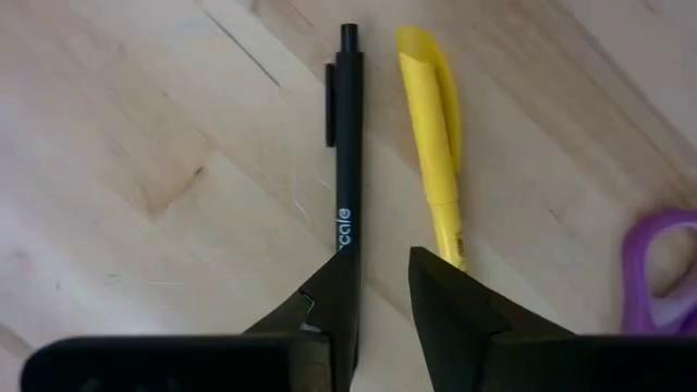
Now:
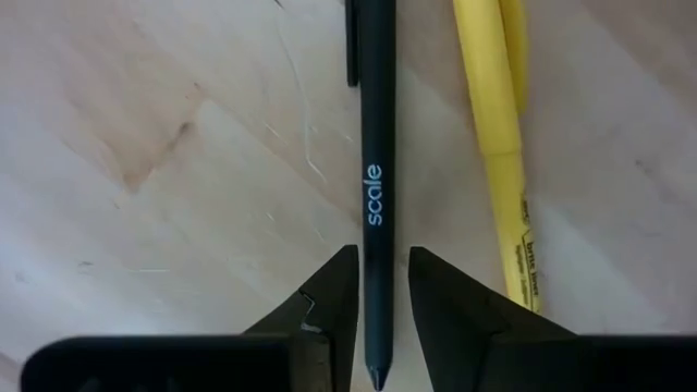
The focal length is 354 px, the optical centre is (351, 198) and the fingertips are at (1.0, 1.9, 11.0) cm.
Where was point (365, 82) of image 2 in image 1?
[339, 143]
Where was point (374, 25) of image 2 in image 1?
[345, 104]
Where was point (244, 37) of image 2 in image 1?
[247, 106]
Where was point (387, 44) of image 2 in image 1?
[355, 118]
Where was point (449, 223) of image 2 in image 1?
[400, 258]
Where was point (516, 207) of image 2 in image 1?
[454, 243]
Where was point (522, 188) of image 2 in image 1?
[458, 229]
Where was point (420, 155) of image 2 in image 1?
[380, 202]
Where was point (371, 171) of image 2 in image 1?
[342, 213]
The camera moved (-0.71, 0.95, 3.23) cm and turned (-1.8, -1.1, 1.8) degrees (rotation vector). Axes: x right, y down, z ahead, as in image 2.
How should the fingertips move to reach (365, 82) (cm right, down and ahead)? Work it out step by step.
In image 1: (339, 143)
Lens distortion: small
Corrected for the turn = (339, 143) rotated by (1.8, 1.1, -1.8) degrees = (344, 132)
Parallax in y = 132 − 82 = 50 px
Pixels from centre = 132 − 198 = -66 px
Depth = (focal length × move down − pixels from centre × move ahead) ÷ parallax = (354 × 0.95 − (-66) × 3.23) ÷ 50 = (336.3 − (-213.18)) ÷ 50 = 549.48 ÷ 50 = 11.0 cm
Right of the camera = (x − centre x) × depth ÷ focal length = (365 − 351) × 11.0 ÷ 354 = 0.4 cm
Down from the camera = (y − centre y) × depth ÷ focal length = (82 − 198) × 11.0 ÷ 354 = -3.6 cm
Offset = (right, down, depth) − fingertips = (0.4, -3.6, 11.0) − (1.0, 1.9, 11.0) = (-0.6, -5.5, 0.0) cm
Between the fingers? no
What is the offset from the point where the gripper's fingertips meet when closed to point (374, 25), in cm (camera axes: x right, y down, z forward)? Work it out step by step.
In image 1: (345, 104)
Lens distortion: small
Corrected for the turn = (345, 104) rotated by (1.8, 1.1, -1.8) degrees = (349, 92)
Parallax in y = 92 − 25 = 67 px
Pixels from centre = 92 − 198 = -106 px
Depth = (focal length × move down − pixels from centre × move ahead) ÷ parallax = (354 × 0.95 − (-106) × 3.23) ÷ 67 = (336.3 − (-342.38)) ÷ 67 = 678.68 ÷ 67 = 10.1 cm
Right of the camera = (x − centre x) × depth ÷ focal length = (374 − 351) × 10.1 ÷ 354 = 0.7 cm
Down from the camera = (y − centre y) × depth ÷ focal length = (25 − 198) × 10.1 ÷ 354 = -4.9 cm
Offset = (right, down, depth) − fingertips = (0.7, -4.9, 10.1) − (1.0, 1.9, 11.0) = (-0.3, -6.8, -0.9) cm
Between the fingers? no
